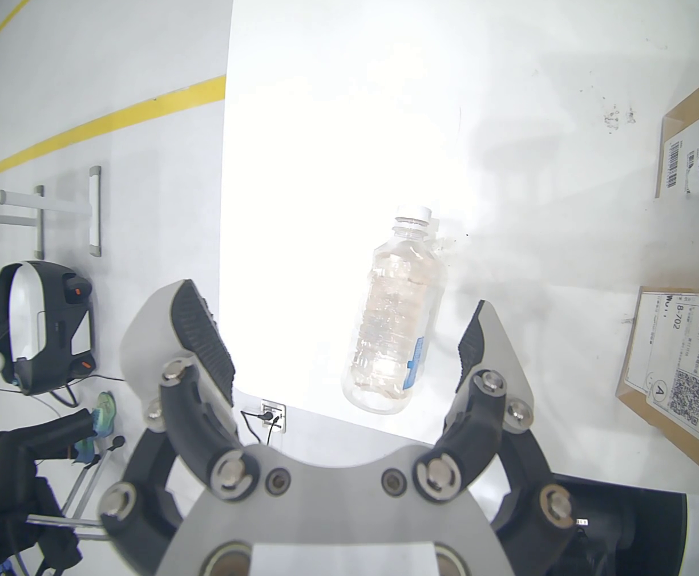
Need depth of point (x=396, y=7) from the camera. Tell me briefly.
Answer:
0.261 meters, roughly.
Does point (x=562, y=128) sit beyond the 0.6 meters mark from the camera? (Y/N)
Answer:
N
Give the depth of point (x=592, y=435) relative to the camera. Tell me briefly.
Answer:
Roughly 0.232 meters.
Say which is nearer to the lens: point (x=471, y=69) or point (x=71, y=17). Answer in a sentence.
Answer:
Point (x=471, y=69) is nearer the lens.
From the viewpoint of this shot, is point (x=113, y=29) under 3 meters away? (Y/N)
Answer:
Y
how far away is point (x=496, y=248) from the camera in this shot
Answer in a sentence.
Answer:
Its depth is about 0.249 meters.
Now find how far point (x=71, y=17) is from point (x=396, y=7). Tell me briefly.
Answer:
Straight line: 2.601 meters.
